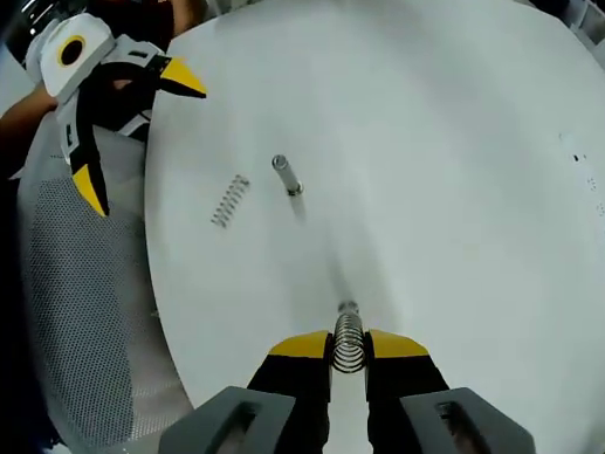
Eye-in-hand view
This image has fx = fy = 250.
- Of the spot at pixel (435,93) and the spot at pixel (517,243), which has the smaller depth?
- Between the spot at pixel (435,93) and the spot at pixel (517,243), the one that comes first in depth is the spot at pixel (517,243).
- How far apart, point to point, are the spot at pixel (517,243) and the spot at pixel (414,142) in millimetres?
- distance from the spot at pixel (517,243) to the spot at pixel (414,142) is roughly 154 millimeters
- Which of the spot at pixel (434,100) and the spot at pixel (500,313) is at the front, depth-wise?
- Of the two, the spot at pixel (434,100) and the spot at pixel (500,313), the one nearest the camera is the spot at pixel (500,313).
